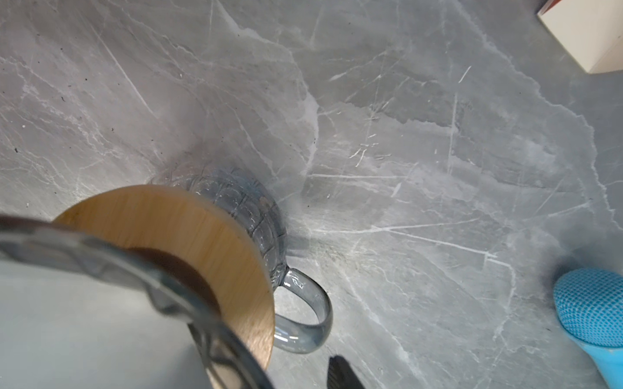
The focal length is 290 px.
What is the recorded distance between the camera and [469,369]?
26.2 cm

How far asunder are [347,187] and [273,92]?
8.1 cm

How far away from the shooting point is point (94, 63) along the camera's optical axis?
178mm

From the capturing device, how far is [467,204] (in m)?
0.235

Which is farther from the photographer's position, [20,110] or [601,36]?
[601,36]

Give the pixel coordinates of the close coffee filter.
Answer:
(18, 359)

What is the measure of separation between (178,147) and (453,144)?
0.637ft

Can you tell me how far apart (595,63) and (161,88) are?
0.929ft

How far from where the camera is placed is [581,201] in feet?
0.814

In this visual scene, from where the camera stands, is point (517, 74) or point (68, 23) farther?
point (517, 74)

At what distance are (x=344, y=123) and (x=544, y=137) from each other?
141 millimetres

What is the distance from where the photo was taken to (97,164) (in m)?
0.188

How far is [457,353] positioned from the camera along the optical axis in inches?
10.13

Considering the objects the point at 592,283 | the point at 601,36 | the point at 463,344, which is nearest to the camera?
the point at 601,36

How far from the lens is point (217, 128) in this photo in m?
0.198

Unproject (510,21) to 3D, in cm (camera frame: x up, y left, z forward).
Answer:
(10.5, -12.7, 21.7)

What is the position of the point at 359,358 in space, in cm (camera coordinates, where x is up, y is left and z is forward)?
(-12.6, -3.7, 24.5)

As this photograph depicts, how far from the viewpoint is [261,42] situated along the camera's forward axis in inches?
7.61
